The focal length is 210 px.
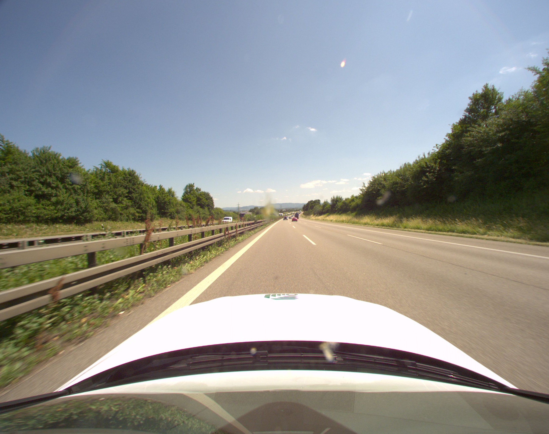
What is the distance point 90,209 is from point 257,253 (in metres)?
31.0

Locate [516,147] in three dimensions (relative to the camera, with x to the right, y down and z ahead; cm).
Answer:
(2075, -587, 1788)

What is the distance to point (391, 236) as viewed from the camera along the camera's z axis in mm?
15514

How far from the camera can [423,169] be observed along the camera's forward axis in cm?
2776

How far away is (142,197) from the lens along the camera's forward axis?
38.8m

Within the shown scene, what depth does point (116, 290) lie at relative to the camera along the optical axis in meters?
4.17

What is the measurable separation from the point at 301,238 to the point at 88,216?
1176 inches

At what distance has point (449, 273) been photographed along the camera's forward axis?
5.45m

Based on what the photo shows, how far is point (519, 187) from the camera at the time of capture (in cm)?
1838

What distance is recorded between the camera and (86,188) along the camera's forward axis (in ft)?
92.6

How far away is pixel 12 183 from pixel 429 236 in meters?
40.2

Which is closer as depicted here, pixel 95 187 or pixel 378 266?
pixel 378 266

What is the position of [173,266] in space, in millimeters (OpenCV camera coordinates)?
(-3208, 1529, 6295)

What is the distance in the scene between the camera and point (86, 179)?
2838 cm

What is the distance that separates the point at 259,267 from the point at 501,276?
618 cm

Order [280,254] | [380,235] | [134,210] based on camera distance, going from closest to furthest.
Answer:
[280,254] < [380,235] < [134,210]

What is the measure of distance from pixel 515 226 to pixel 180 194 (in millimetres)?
65550

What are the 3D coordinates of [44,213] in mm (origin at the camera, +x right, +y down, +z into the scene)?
(-26246, -307, 23062)

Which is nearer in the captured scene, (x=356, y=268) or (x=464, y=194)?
(x=356, y=268)

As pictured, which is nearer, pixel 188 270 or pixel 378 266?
pixel 188 270

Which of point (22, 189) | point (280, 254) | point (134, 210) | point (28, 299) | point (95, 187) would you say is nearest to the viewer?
point (28, 299)

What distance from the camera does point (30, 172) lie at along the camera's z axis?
23.1m

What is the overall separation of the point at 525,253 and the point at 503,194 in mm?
17126
